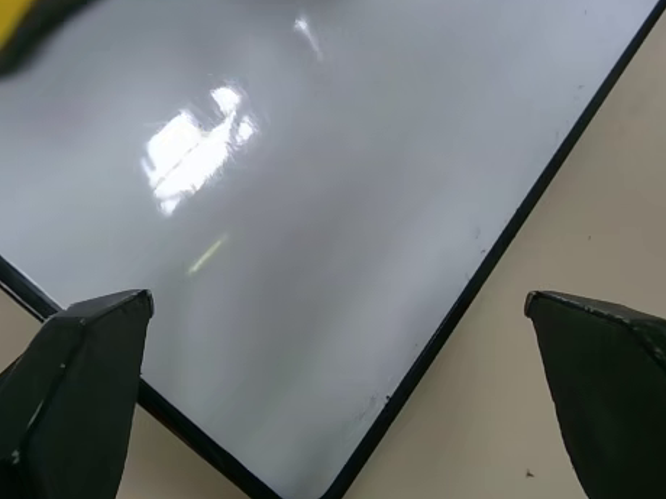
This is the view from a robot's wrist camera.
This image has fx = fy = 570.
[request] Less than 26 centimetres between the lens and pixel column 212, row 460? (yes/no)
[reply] yes
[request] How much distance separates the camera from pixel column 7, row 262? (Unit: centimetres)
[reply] 12.7 centimetres or so.
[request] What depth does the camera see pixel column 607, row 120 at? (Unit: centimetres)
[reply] Depth: 20.9 centimetres.
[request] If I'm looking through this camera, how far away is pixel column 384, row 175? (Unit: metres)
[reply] Roughly 0.171 metres from the viewpoint.
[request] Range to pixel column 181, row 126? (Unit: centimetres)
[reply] The depth is 14.9 centimetres.
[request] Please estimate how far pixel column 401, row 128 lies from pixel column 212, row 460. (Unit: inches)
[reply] My estimate is 4.3 inches.
